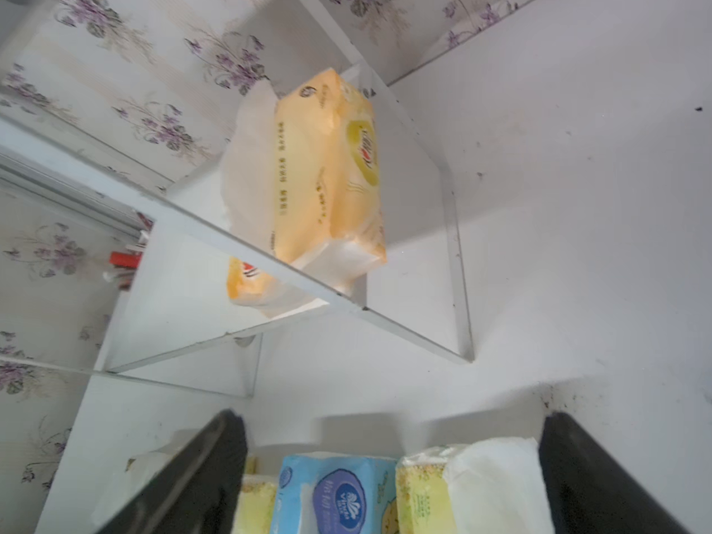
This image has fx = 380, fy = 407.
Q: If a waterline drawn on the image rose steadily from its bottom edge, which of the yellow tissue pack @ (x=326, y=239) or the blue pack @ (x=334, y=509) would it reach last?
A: The yellow tissue pack
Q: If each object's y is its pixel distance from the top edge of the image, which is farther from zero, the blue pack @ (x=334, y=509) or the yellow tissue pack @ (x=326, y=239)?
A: The blue pack
